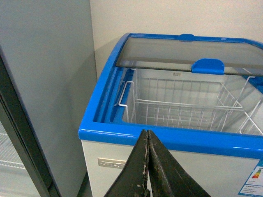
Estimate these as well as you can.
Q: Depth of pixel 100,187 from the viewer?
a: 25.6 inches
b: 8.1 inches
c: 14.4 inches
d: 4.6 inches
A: c
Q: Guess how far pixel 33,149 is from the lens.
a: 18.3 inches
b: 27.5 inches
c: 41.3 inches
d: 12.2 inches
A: a
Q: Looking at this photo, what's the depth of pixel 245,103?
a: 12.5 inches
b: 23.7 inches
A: b
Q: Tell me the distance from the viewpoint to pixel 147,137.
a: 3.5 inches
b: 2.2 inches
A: a
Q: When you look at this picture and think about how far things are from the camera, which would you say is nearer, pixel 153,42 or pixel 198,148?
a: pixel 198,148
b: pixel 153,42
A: a
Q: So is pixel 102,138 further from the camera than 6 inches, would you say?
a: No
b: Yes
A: b
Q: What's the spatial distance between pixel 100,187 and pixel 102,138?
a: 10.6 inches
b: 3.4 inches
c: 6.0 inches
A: c
